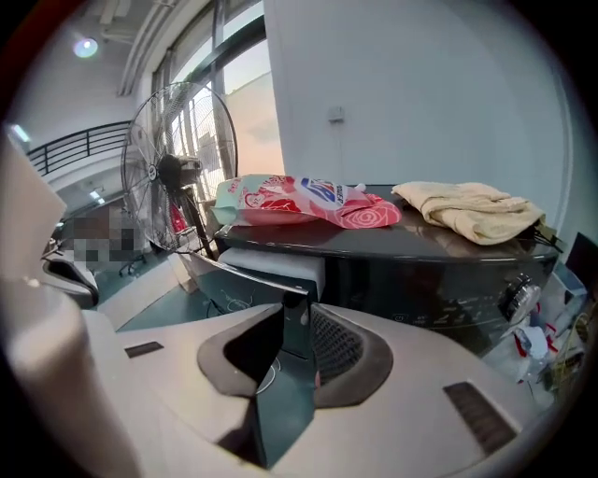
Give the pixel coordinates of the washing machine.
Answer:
(448, 271)

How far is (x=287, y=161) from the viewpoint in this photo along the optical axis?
33.45 inches

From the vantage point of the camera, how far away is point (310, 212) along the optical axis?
172 millimetres

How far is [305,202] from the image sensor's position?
0.604ft

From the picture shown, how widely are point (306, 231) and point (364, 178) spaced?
0.707m

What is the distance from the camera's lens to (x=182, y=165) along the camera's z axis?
48.2cm

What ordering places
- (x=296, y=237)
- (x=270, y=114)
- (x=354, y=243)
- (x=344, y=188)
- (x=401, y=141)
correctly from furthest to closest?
1. (x=270, y=114)
2. (x=401, y=141)
3. (x=344, y=188)
4. (x=296, y=237)
5. (x=354, y=243)

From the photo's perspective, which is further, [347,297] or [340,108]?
[340,108]

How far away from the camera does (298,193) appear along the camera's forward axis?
200 mm

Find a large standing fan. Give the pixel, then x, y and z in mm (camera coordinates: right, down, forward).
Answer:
[177,176], at (-543, -271, 478)

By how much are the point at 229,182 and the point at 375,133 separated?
0.774m

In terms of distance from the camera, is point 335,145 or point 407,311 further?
point 335,145

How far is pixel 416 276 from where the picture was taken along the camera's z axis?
0.350ft

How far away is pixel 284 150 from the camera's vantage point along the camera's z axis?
0.826 meters

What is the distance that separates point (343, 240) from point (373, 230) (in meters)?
0.043

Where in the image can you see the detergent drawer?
[233, 288]

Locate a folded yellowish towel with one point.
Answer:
(467,210)

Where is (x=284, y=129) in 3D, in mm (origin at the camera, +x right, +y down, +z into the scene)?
(-97, -689, 760)

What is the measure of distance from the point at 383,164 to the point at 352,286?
76.6 centimetres

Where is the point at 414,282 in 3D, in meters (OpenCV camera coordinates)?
(0.108, 0.042, 0.109)

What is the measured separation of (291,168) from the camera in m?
0.858
